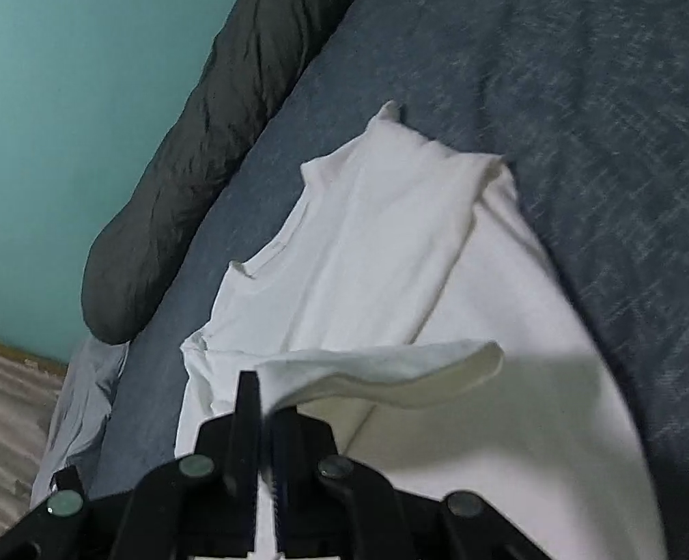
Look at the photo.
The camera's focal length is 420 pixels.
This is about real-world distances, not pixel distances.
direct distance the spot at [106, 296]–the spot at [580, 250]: 1.25 meters
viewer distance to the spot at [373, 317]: 0.28 meters
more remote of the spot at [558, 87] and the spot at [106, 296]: the spot at [106, 296]
